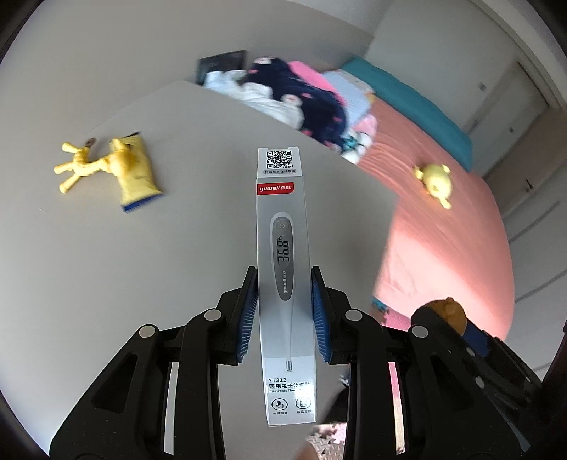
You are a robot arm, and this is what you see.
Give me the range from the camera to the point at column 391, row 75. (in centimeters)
133.1
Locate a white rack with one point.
not in this picture
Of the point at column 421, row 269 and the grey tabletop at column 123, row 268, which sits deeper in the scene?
point at column 421, row 269
